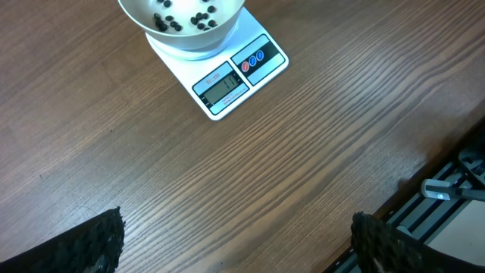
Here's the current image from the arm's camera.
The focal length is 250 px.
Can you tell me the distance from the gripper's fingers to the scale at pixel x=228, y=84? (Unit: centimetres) 29.0 cm
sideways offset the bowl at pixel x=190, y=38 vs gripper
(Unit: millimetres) left by 62 mm
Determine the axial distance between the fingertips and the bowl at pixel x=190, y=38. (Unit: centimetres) 23.8 cm
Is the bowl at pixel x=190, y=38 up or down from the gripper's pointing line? up
